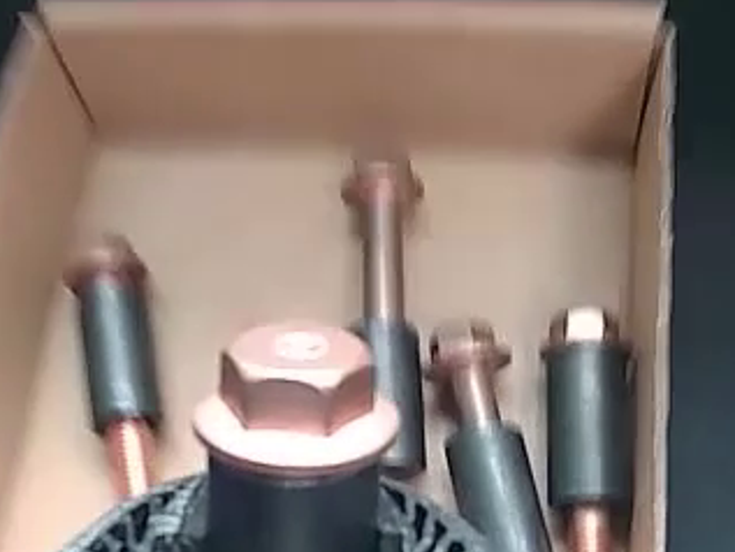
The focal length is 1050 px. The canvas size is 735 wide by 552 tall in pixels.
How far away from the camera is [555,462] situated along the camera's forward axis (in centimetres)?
23.4

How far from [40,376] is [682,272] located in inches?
6.53

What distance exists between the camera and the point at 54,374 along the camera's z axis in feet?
0.89

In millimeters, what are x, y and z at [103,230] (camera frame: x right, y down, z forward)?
(-73, -13, 288)

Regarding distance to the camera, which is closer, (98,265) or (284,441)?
(284,441)

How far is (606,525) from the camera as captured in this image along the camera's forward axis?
22.8 cm

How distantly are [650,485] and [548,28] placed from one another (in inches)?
4.14

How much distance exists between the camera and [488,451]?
0.23 metres

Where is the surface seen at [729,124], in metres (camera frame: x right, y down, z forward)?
(0.096, -0.040, 0.288)

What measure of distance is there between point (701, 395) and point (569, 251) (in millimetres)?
47

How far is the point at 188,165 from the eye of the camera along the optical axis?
0.29 meters

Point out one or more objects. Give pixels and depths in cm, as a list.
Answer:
- cardboard box (346, 33): 25.5 cm

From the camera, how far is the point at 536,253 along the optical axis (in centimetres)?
27.1

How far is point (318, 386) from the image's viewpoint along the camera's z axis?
4.45 inches

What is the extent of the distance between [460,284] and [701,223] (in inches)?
2.50

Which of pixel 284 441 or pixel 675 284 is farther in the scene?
pixel 675 284

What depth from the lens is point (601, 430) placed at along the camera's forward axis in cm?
23.2
